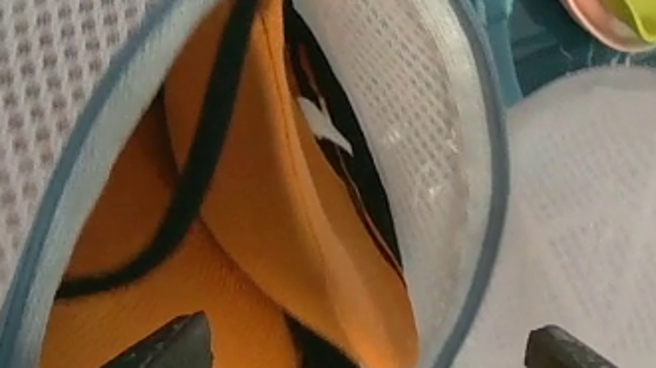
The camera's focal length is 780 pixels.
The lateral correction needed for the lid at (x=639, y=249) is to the right.
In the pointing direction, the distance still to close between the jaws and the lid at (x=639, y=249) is 3.3cm.
